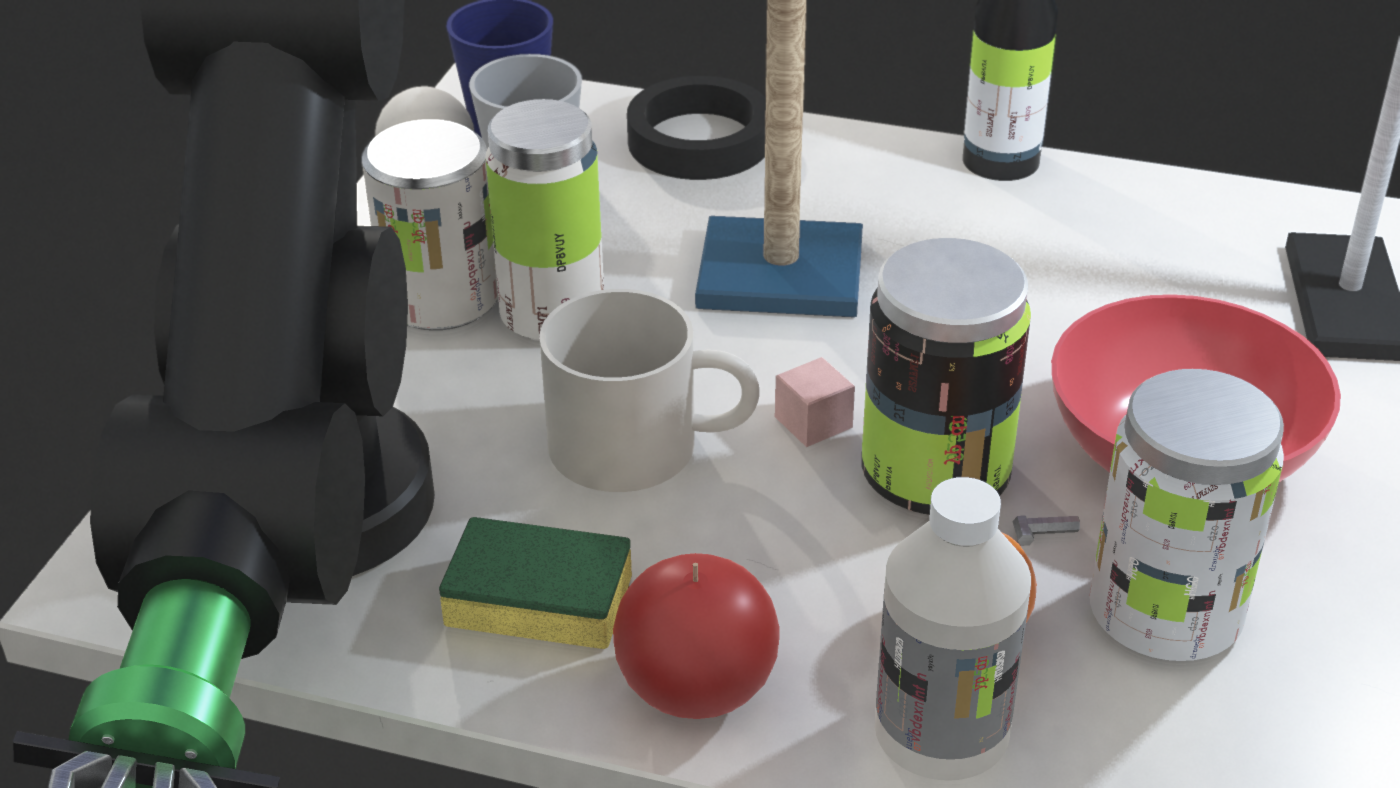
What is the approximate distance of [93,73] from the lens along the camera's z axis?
2.789 m

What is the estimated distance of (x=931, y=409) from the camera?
0.991 m

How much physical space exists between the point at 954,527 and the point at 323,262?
32.5 cm

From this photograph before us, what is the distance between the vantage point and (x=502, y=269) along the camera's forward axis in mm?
1143

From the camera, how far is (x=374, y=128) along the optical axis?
2.661m

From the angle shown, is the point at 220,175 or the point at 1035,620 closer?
the point at 220,175

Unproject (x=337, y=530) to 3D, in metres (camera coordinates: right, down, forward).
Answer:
(-0.171, 0.064, 0.906)

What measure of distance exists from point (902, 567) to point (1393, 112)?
461 millimetres

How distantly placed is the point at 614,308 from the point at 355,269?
19.5 centimetres

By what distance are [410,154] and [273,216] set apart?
0.248m

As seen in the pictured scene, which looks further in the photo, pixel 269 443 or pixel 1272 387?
pixel 1272 387

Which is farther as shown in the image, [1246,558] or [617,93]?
[617,93]

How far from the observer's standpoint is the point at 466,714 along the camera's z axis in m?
0.934

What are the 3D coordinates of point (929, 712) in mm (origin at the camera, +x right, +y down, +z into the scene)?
(105, 145, 873)

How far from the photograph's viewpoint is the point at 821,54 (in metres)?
2.815

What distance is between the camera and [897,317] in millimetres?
974

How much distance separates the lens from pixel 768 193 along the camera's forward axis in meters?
1.175
